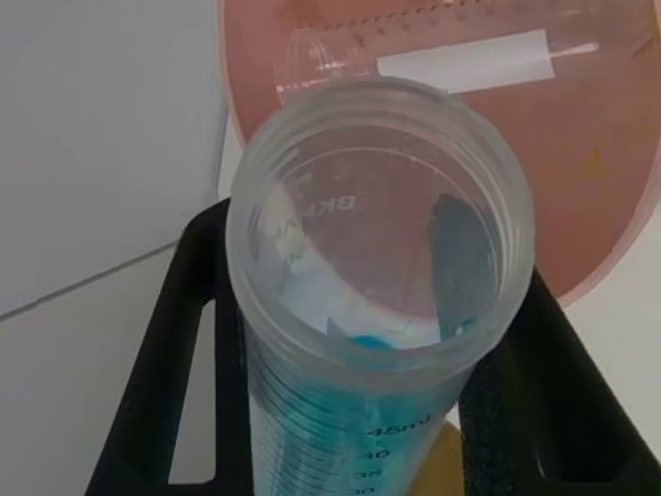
Which one is more distant from the lens: point (471, 32) or point (321, 432)?
a. point (471, 32)
b. point (321, 432)
a.
please estimate depth for point (356, 382)
a. 19.4 centimetres
b. 2.2 centimetres
c. 4.5 centimetres
d. 9.3 centimetres
d.
please estimate depth for point (593, 409)
a. 8.7 centimetres
b. 4.6 centimetres
a.
please estimate depth for point (534, 177)
a. 14.2 centimetres
b. 54.4 centimetres
c. 106.4 centimetres
d. 27.8 centimetres
d.
Which object has the greater depth, point (592, 53) or point (185, 75)?
a. point (592, 53)
b. point (185, 75)
b.
